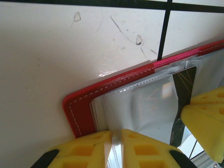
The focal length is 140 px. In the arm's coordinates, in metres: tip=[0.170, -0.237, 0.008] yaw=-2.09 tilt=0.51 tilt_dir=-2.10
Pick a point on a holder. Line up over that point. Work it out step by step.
Holder: pixel (82, 112)
Going straight down, the gripper lands at: (113, 135)
Error right in the image ≈ -0.019 m
Error up in the image ≈ 0.025 m
Image right, in the arm's axes = (cos(yaw), sin(yaw)) = (cos(-2.09), sin(-2.09)) = (-0.496, -0.868)
Image up, in the arm's axes = (-sin(yaw), cos(yaw)) = (0.868, -0.496)
Move = error right * image right + error up * image up = -0.019 * (-0.496, -0.868) + 0.025 * (0.868, -0.496) = (0.031, 0.004) m
New position = tip + move = (0.170, -0.237) + (0.031, 0.004) = (0.201, -0.233) m
Distance to move = sqrt(0.031^2 + 0.004^2) = 0.031 m
Already lined up (within 0.02 m)? 0.031 >= 0.02, so no
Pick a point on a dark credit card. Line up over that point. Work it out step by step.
Dark credit card: pixel (181, 98)
Going straight down, the gripper lands at: (113, 135)
Error right in the image ≈ 0.060 m
Error up in the image ≈ 0.014 m
Image right, in the arm's axes = (cos(yaw), sin(yaw)) = (cos(-2.09), sin(-2.09)) = (-0.496, -0.868)
Image up, in the arm's axes = (-sin(yaw), cos(yaw)) = (0.868, -0.496)
Move = error right * image right + error up * image up = 0.060 * (-0.496, -0.868) + 0.014 * (0.868, -0.496) = (-0.018, -0.059) m
New position = tip + move = (0.170, -0.237) + (-0.018, -0.059) = (0.152, -0.296) m
Distance to move = sqrt((-0.018)^2 + (-0.059)^2) = 0.062 m
Already lined up (within 0.02 m)? 0.062 >= 0.02, so no
